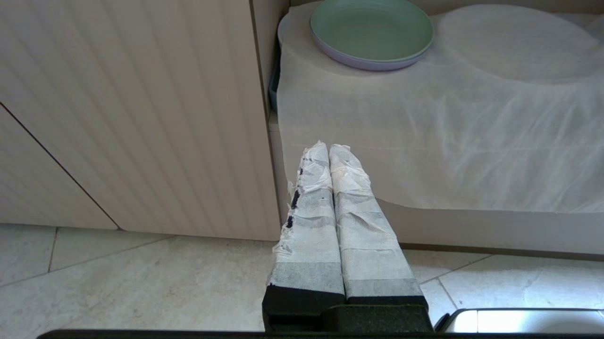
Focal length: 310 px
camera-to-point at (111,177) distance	59.3 centimetres
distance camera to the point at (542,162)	47.5 centimetres
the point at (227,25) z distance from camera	34.4 centimetres
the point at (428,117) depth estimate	45.0 centimetres
